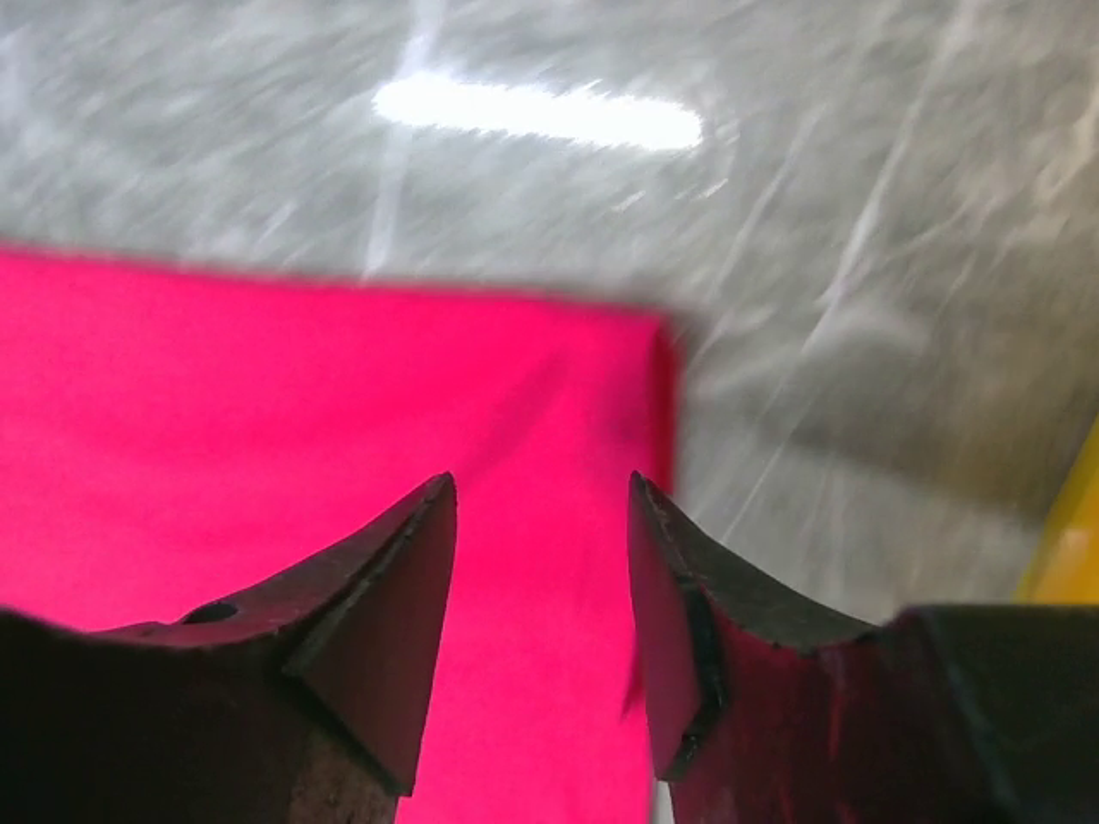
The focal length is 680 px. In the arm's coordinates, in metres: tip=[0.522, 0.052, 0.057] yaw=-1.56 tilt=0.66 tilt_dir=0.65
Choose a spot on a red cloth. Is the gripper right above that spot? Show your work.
Red cloth: at (203, 430)
Where the gripper would land: (606, 430)
Gap right in the image ≈ -0.161 m
Gap up in the image ≈ -0.026 m
Image right, in the arm's axes = (cos(yaw), sin(yaw)) = (cos(-1.56), sin(-1.56)) = (0.011, -1.000)
Image up, in the arm's axes = (-sin(yaw), cos(yaw)) = (1.000, 0.011)
Move = gap right * image right + gap up * image up = -0.161 * (0.011, -1.000) + (-0.026) * (1.000, 0.011) = (-0.028, 0.161) m
New position = tip + move = (0.522, 0.052) + (-0.028, 0.161) = (0.494, 0.213) m
Length of the move = sqrt((-0.028)^2 + 0.161^2) = 0.163 m
Lined up (within 0.02 m)? 0.163 >= 0.02, so no
